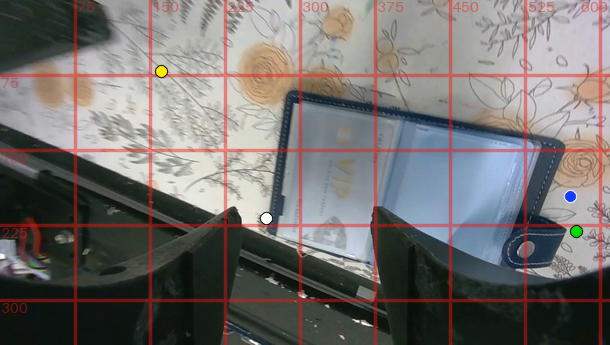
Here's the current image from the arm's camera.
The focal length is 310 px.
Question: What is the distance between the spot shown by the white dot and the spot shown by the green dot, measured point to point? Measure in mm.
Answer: Around 190 mm

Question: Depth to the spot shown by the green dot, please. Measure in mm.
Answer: Around 171 mm

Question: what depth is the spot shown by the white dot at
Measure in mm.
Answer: Around 232 mm

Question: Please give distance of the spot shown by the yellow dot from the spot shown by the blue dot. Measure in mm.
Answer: Around 277 mm

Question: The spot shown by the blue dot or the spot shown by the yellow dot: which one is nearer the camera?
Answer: The spot shown by the blue dot

